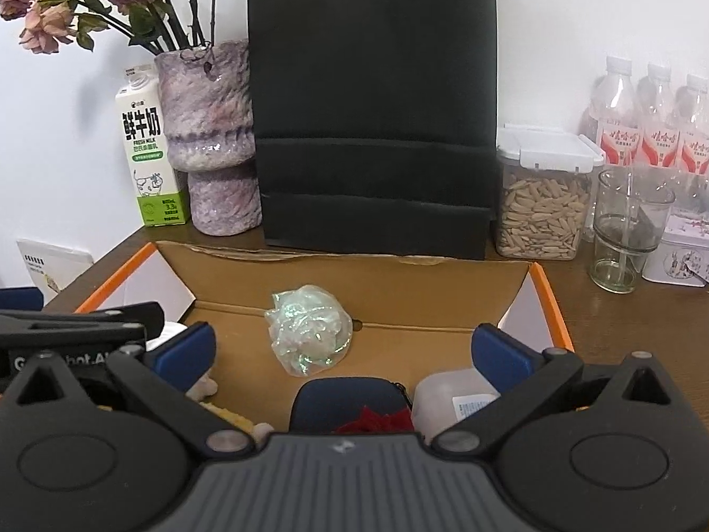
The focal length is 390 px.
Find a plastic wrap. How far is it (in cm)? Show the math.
Pixel: (310, 329)
Opposite edges: (271, 340), (350, 318)
Size in the image = √((350 − 271)² + (340 − 318)²) = 82 px
Real size ≈ 6.1 cm
Distance from the camera = focal length × real size / size in the image = 390 × 6.1 / 82 = 29.0 cm
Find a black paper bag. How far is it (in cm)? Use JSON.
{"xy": [375, 45], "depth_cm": 34.5}
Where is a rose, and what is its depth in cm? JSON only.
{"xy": [46, 26], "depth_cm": 30.3}
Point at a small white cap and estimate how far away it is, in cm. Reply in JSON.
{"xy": [622, 66], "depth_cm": 33.2}
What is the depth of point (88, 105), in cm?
61.1
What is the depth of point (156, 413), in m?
0.061
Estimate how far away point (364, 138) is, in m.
0.393
